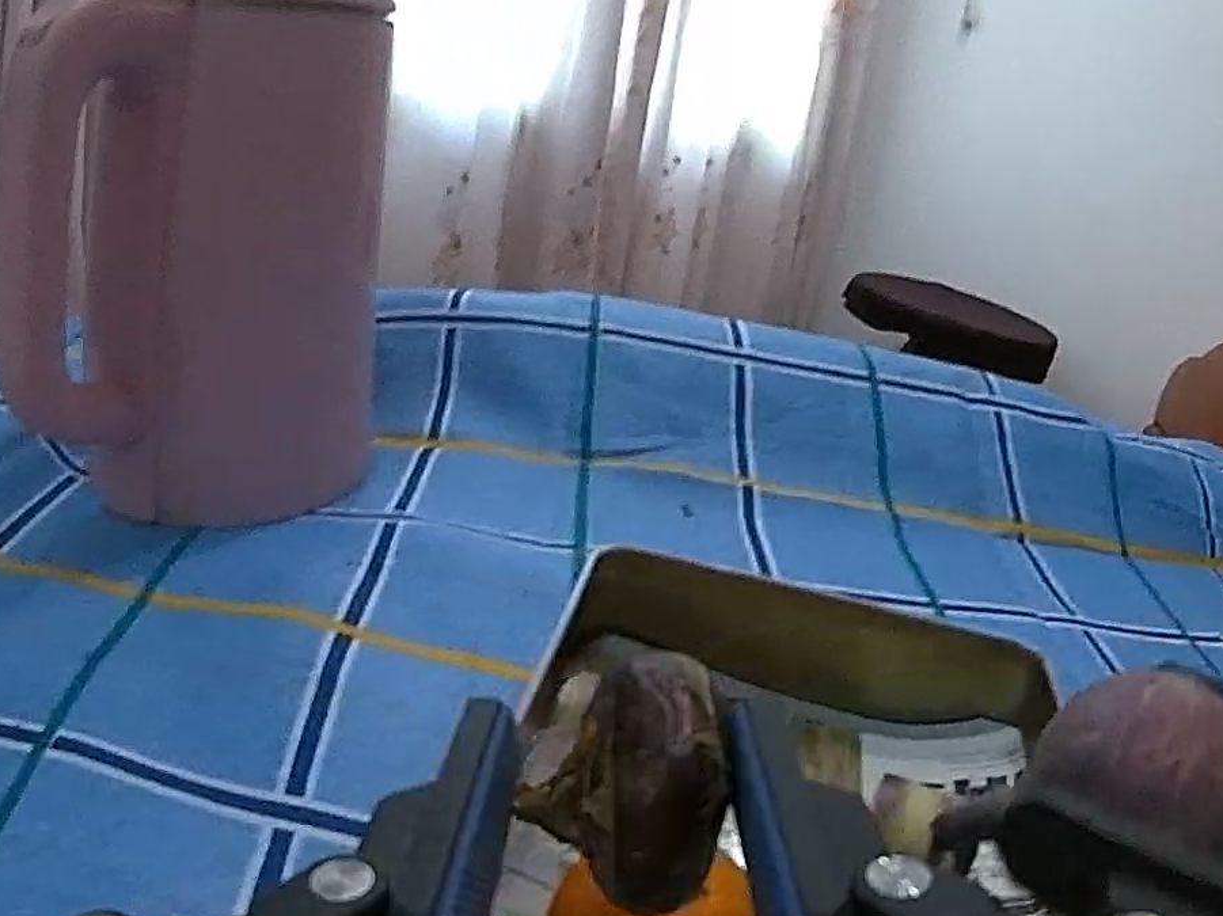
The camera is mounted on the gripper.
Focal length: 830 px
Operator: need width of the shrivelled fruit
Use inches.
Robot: Approximately 1.0 inches.
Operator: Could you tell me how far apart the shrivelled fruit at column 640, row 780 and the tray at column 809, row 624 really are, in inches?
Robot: Approximately 6.2 inches.
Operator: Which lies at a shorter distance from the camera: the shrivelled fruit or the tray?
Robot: The shrivelled fruit.
